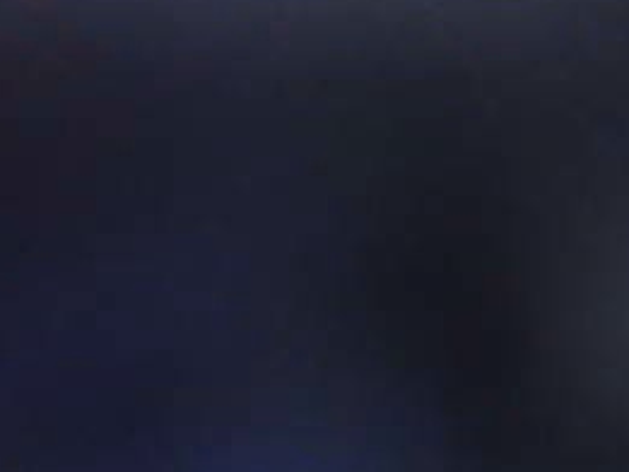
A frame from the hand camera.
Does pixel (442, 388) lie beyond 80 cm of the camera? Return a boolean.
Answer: False
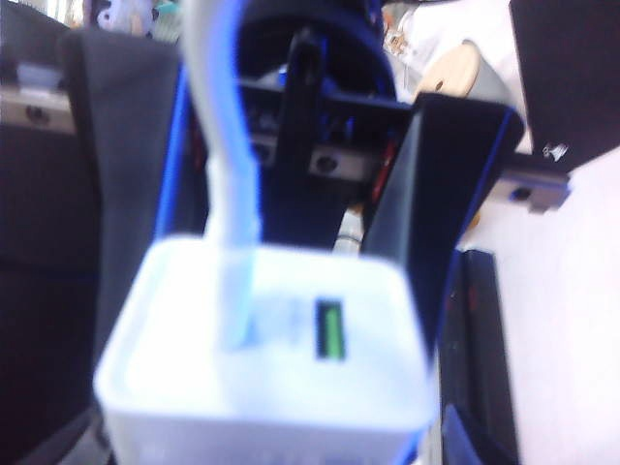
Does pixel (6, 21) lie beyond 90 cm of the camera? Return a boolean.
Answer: False
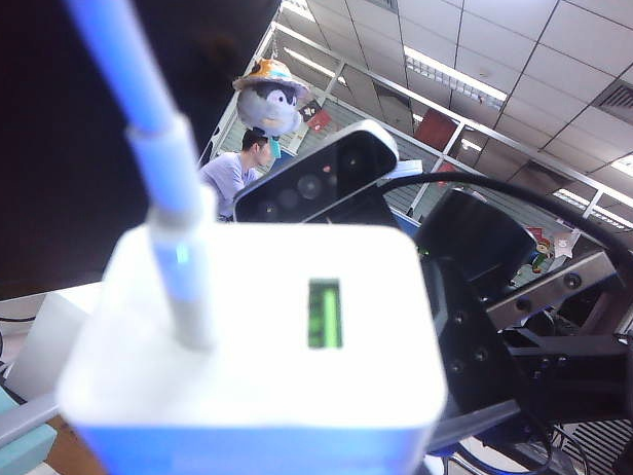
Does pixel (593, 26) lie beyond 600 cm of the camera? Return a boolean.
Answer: False
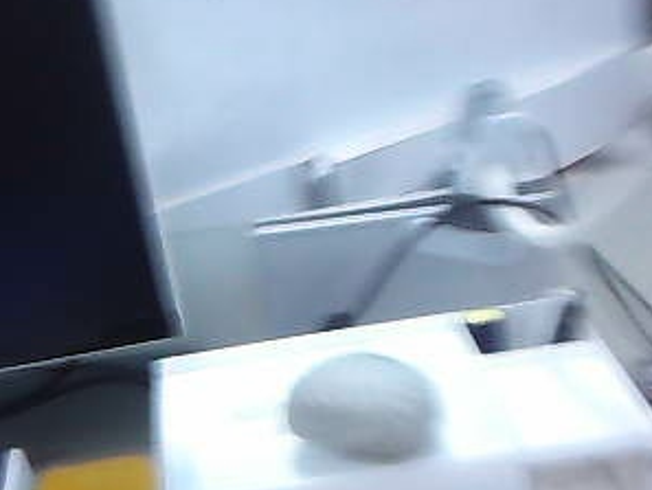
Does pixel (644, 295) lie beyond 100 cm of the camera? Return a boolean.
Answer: False
